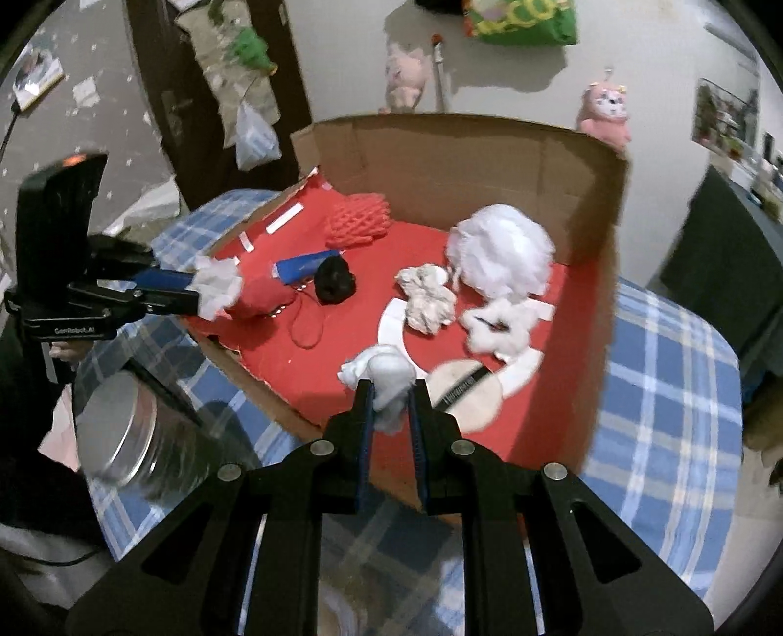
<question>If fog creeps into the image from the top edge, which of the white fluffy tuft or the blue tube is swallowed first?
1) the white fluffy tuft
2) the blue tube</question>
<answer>2) the blue tube</answer>
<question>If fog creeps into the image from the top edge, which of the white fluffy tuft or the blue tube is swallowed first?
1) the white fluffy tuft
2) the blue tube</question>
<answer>2) the blue tube</answer>
